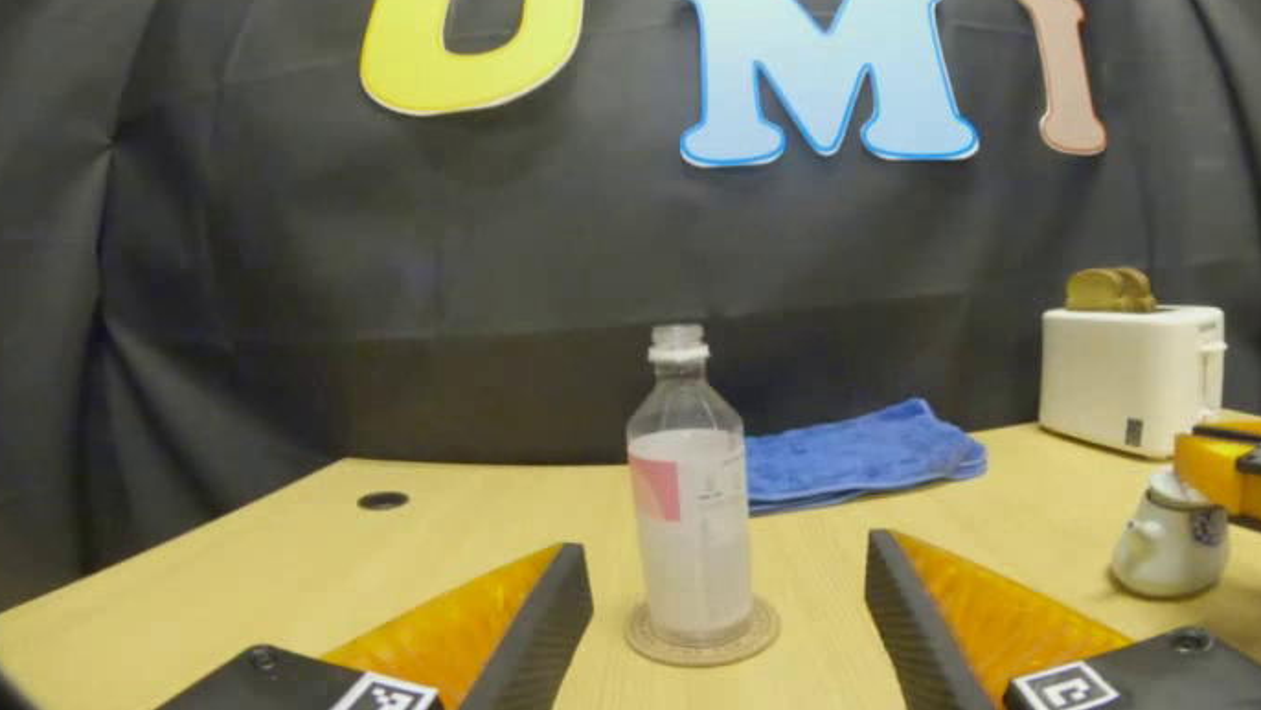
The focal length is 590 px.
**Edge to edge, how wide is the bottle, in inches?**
2.3 in

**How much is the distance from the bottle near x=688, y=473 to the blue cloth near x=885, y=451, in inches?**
13.7 in

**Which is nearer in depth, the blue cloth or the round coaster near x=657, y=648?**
The round coaster

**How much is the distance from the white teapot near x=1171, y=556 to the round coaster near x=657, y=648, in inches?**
12.2 in

